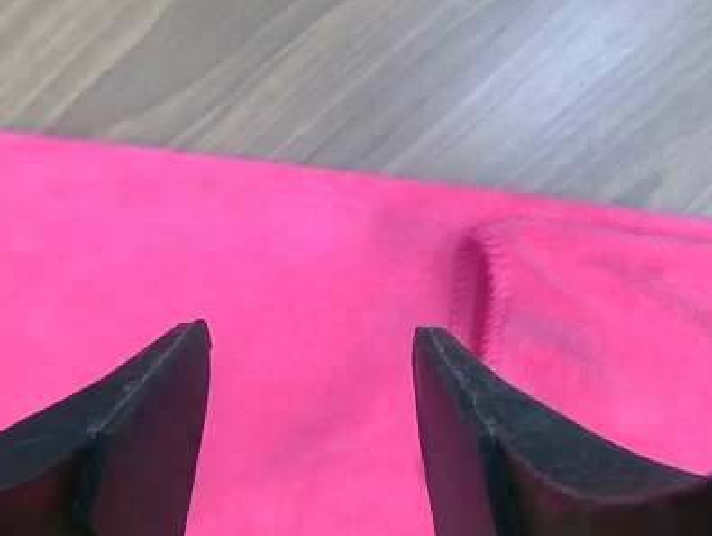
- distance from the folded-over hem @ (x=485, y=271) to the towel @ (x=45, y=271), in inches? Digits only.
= 6.4
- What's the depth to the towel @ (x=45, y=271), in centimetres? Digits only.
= 26.0
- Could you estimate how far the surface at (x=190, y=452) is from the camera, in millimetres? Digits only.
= 131
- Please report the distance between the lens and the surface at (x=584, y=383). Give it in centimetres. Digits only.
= 24.6
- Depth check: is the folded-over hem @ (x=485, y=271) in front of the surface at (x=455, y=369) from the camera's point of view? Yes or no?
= no
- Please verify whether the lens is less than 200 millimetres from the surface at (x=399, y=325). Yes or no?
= no
